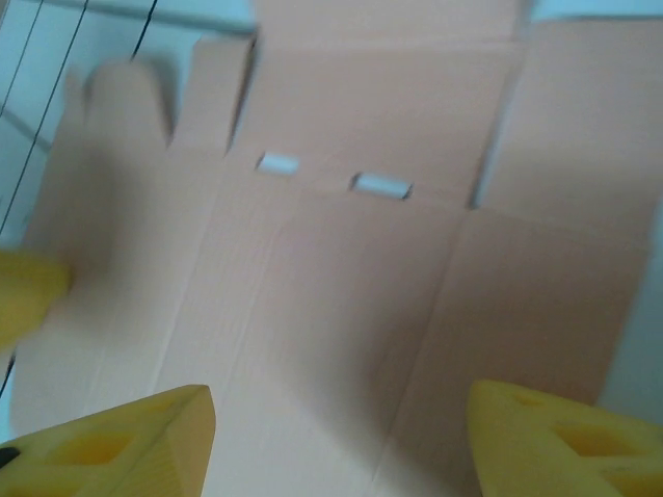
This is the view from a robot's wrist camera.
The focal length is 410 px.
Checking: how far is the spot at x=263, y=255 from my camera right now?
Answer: 14.6 centimetres
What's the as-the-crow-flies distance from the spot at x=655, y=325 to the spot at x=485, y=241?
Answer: 3.8 centimetres
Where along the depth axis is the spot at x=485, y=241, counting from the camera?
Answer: 10.3 centimetres
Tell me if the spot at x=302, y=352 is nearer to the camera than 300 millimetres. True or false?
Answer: true
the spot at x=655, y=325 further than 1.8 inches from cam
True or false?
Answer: true
